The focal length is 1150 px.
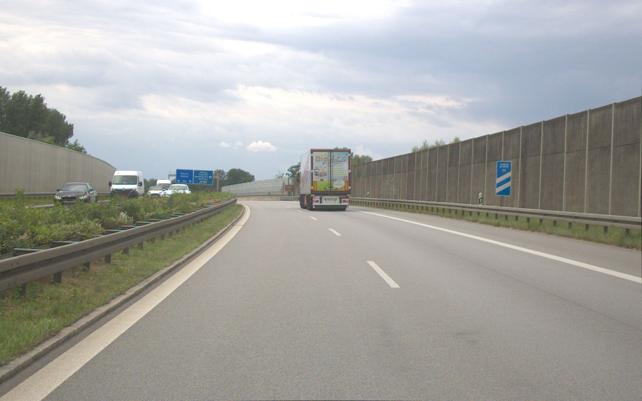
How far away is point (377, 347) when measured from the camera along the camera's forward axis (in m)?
10.8

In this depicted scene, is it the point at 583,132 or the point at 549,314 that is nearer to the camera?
the point at 549,314

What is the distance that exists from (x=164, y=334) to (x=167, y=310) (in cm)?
235

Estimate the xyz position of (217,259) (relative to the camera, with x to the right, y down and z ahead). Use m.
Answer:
(-2.07, 1.28, 23.40)

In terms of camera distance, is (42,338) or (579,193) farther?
(579,193)

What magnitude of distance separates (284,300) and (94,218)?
495cm

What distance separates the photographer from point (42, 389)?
849cm

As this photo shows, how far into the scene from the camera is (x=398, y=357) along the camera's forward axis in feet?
33.0

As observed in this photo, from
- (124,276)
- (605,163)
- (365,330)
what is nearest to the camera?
(365,330)

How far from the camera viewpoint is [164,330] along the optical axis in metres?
11.9

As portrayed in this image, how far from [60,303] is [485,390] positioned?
6303mm

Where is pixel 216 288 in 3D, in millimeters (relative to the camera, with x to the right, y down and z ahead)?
(-1509, 1345, 16910)

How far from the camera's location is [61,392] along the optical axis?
8.45 m

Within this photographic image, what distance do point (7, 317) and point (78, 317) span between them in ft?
2.80

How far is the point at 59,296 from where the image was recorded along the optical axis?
13.5 m

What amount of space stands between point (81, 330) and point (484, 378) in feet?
14.3

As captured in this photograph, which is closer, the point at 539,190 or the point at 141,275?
the point at 141,275

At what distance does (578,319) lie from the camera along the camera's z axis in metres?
13.0

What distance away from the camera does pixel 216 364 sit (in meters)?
9.77

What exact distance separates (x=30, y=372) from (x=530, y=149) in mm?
44144

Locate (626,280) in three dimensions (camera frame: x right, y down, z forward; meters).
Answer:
(4.89, 1.34, 18.22)

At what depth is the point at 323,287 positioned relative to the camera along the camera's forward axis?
17200mm

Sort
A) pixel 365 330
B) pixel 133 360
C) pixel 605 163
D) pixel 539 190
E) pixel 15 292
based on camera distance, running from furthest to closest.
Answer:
1. pixel 539 190
2. pixel 605 163
3. pixel 365 330
4. pixel 15 292
5. pixel 133 360
